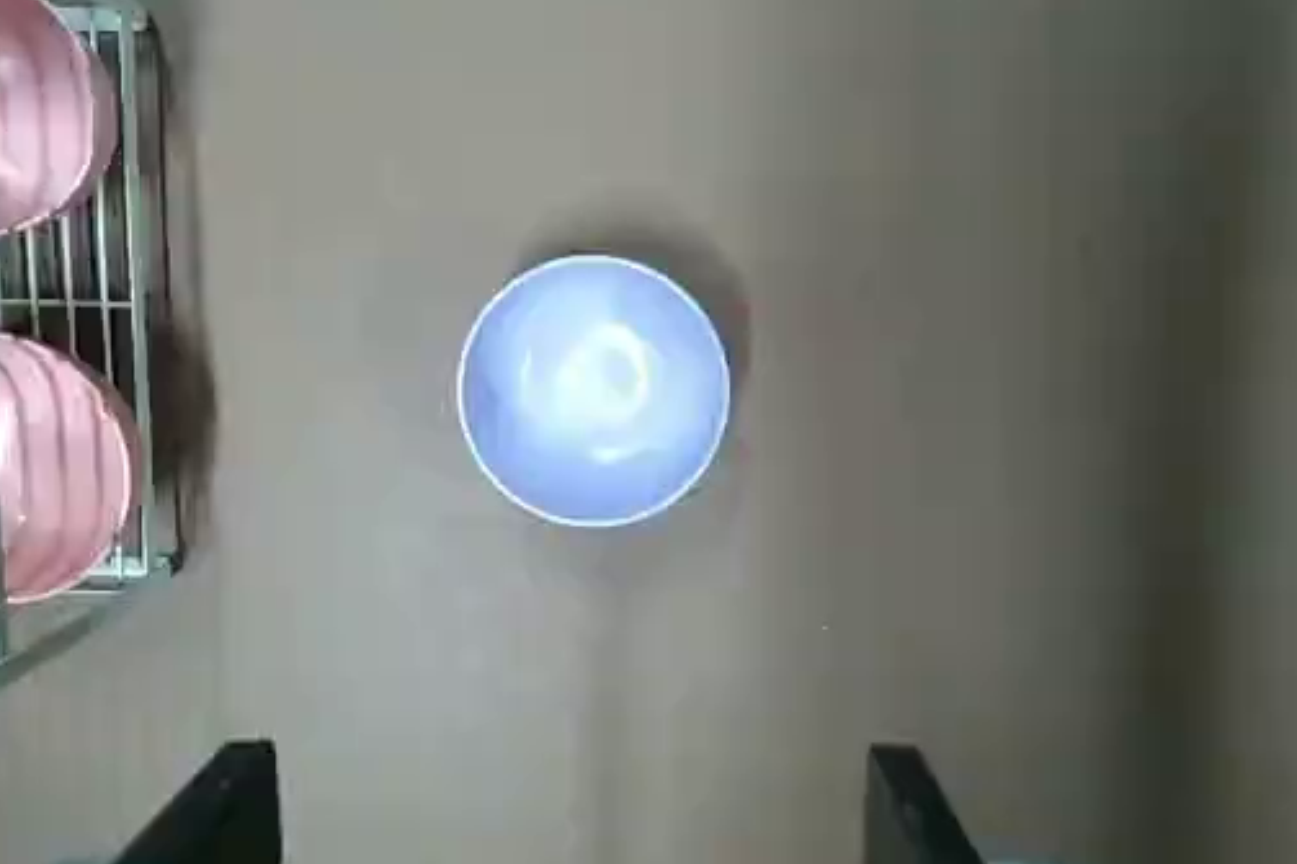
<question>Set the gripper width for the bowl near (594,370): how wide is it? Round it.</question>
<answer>about 14 centimetres</answer>
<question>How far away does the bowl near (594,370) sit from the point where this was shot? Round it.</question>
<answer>about 54 centimetres</answer>
